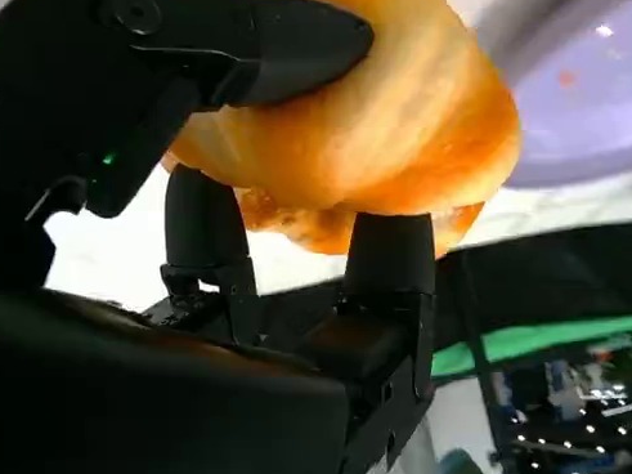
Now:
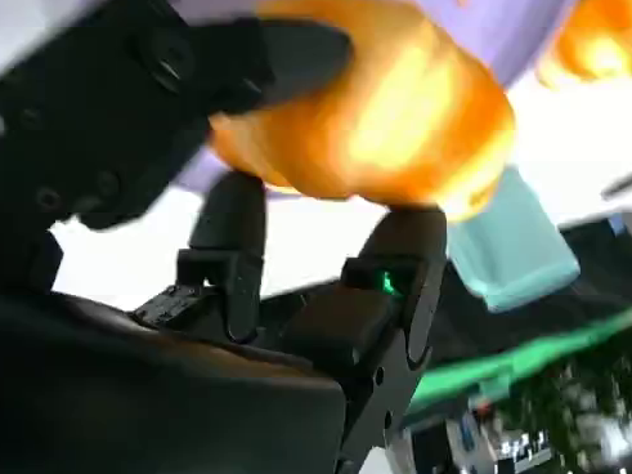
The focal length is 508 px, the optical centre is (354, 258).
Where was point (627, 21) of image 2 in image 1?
out of view
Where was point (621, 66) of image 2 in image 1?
out of view
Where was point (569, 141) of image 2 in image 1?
out of view
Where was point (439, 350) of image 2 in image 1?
[588, 304]
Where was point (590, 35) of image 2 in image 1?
out of view
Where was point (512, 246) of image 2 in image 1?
out of view
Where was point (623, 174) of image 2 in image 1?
out of view
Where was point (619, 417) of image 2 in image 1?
out of view
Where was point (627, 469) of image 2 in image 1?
out of view
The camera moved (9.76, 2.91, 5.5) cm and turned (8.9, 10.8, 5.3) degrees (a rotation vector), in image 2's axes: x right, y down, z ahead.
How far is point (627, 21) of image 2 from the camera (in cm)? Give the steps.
Match in image 1: out of view, so can't triangulate
Depth by eye ≈ 24.0 cm
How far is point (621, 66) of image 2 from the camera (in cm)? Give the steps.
Match in image 1: out of view, so can't triangulate
Depth by eye ≈ 26.1 cm
